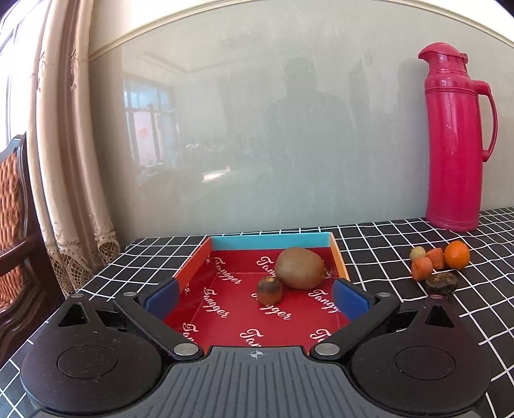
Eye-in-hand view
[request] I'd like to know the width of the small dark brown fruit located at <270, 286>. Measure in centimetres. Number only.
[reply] 2.9
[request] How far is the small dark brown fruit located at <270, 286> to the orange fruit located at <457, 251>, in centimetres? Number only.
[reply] 26.8
